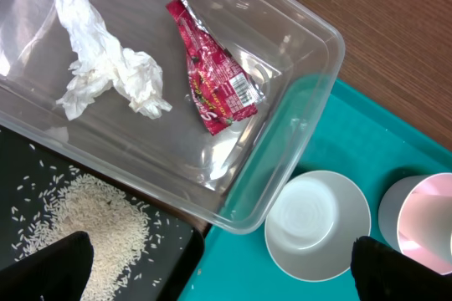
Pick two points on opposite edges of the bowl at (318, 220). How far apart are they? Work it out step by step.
True size: about 12.3 cm
Opposite edges: (288, 274), (346, 177)
Size in the image = sqrt((346 - 288)^2 + (274 - 177)^2) = 113 px
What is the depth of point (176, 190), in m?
0.305
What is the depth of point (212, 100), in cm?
28.2
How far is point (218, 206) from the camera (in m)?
0.313
